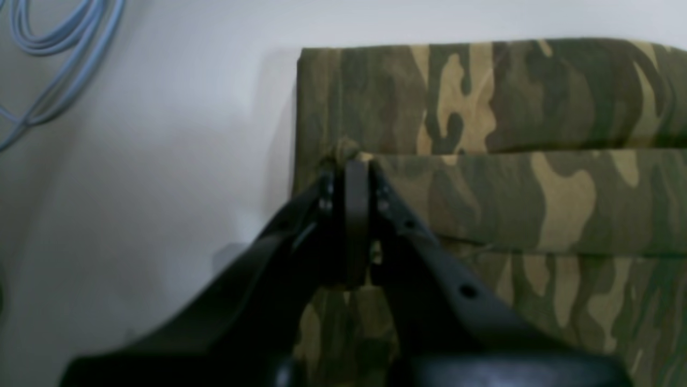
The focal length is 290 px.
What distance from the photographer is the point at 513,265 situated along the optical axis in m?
0.135

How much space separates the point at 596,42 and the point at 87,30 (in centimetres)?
28.8

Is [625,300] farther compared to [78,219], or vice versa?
[78,219]

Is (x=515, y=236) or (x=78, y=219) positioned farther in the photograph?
(x=78, y=219)

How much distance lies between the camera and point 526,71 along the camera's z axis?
0.141 metres

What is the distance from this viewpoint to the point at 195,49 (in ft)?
0.558

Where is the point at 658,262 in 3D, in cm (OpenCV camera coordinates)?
(14.5, 3.1, 13.4)

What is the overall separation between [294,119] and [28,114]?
19.3cm

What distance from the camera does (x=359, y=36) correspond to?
0.501 feet

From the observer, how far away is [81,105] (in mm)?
186

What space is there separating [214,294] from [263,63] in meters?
0.140

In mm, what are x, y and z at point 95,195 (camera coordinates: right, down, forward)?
(-161, 0, 183)

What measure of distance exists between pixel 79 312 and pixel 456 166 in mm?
245

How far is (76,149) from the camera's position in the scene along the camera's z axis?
18.6cm

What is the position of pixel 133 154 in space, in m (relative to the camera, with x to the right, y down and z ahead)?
(-0.132, -0.026, 0.178)

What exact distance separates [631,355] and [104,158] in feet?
1.006

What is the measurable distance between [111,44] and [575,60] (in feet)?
0.864

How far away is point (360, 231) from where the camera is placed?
9.9cm

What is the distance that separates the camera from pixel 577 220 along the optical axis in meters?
0.132

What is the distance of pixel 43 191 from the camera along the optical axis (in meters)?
0.192
